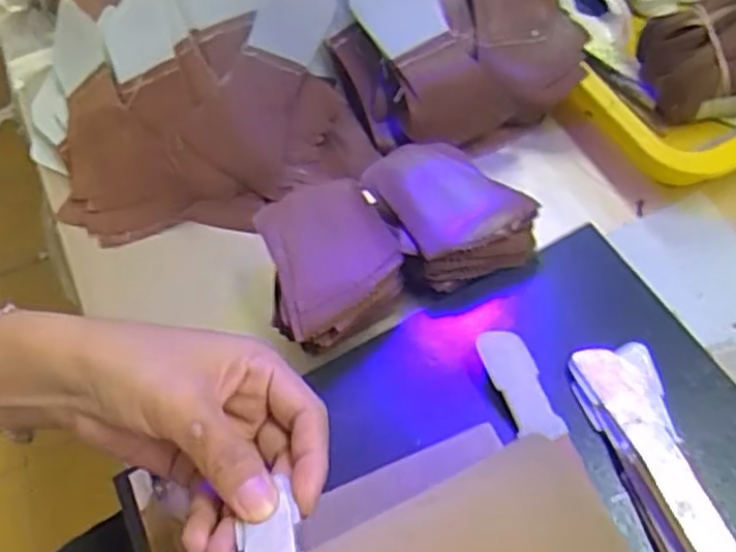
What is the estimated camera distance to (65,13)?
0.521m

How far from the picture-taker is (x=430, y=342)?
15.81 inches

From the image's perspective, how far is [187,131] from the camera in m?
0.494

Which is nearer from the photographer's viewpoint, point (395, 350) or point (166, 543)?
point (166, 543)

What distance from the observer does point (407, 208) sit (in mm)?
410

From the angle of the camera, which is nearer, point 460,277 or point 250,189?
point 460,277

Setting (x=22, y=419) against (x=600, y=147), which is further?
(x=600, y=147)

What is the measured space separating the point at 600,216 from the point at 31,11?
51.8 centimetres

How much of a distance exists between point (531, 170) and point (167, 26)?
10.73 inches

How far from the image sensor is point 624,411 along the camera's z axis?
0.345m

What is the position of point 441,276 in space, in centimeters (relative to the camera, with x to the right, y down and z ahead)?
(4.2, 0.0, 40.7)

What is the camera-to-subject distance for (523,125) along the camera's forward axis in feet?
1.607

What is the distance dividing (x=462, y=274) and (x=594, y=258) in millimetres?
79

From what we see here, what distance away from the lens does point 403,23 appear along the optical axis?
0.486 meters

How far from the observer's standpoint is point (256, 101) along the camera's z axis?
0.493 m

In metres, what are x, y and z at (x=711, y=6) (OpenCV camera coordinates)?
(0.223, -0.175, 0.450)

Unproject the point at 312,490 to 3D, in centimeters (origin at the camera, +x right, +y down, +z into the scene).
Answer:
(-2.1, 8.3, 27.9)

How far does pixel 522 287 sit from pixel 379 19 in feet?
0.708

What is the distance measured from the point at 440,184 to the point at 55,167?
29.3 cm

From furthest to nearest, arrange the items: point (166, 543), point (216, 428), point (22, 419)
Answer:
point (166, 543) → point (22, 419) → point (216, 428)

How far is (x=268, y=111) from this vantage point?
49.4 centimetres

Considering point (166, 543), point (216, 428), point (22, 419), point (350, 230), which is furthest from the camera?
point (350, 230)

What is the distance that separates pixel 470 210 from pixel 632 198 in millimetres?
128
